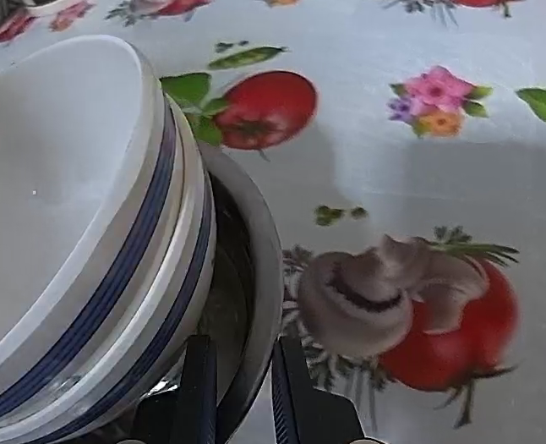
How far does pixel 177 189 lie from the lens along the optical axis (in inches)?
4.28

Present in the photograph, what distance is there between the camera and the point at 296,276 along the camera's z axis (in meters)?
0.245

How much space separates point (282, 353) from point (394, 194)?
0.528ft

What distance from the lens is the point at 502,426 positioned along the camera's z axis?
18.0 cm

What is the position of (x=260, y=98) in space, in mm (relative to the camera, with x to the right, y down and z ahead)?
(-7, -77, 320)

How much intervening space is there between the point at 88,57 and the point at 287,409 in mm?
103

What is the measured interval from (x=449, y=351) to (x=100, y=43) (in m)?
0.174

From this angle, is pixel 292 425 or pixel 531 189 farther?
pixel 531 189

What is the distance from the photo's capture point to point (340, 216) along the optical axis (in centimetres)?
25.6

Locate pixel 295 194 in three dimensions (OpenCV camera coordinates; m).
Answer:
(0.012, -0.014, 0.271)

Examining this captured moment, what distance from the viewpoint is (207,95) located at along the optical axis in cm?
33.7

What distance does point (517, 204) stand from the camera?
23.0cm

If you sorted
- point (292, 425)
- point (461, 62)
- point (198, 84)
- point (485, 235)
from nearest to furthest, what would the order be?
point (292, 425), point (485, 235), point (461, 62), point (198, 84)

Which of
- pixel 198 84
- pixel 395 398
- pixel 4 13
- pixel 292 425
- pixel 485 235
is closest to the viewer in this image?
pixel 292 425

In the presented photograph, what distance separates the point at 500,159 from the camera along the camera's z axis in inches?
9.65

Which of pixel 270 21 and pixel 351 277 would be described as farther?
pixel 270 21

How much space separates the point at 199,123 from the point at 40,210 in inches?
7.08

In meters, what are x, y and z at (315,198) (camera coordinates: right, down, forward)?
(0.022, -0.012, 0.266)

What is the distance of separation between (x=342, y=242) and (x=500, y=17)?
0.637 feet

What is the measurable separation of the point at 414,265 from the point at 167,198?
0.154m

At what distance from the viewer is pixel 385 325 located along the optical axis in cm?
21.9

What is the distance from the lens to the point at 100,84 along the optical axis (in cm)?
13.4

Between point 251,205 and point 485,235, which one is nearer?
point 251,205
